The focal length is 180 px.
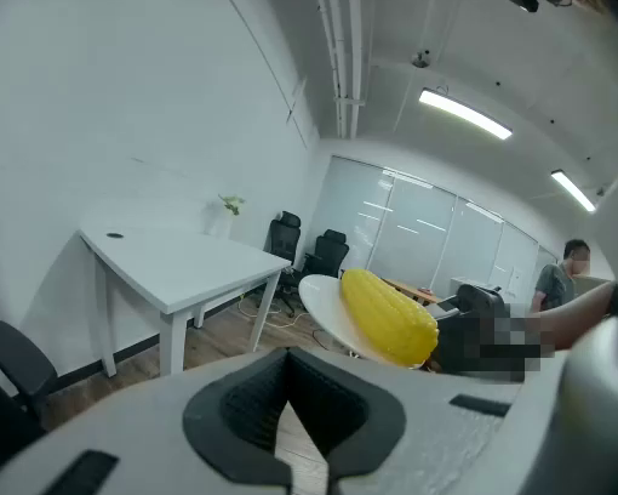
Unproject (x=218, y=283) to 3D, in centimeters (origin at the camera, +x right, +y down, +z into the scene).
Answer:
(-24.7, 9.8, 45.7)

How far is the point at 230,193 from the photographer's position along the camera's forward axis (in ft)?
4.345

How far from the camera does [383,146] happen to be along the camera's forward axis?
2.981m

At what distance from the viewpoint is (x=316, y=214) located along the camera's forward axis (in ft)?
10.514

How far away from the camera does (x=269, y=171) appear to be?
180.3 cm

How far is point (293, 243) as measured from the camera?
8.425 feet

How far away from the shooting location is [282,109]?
164.0 cm

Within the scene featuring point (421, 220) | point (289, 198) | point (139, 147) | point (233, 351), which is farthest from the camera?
point (421, 220)

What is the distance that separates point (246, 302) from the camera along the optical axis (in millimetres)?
2066

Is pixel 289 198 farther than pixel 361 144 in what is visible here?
No

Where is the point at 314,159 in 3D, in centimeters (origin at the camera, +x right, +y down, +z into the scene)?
(12.3, -157.3, 314.7)

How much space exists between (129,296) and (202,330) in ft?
2.459

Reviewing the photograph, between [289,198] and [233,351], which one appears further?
[289,198]

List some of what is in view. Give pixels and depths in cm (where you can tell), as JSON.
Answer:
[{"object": "corn", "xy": [389, 314]}, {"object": "white table", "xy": [186, 268], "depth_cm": 47.2}]

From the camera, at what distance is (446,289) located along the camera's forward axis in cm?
285.3

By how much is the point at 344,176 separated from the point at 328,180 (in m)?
0.280

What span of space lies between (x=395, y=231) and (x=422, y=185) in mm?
946

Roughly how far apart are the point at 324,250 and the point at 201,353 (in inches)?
89.67
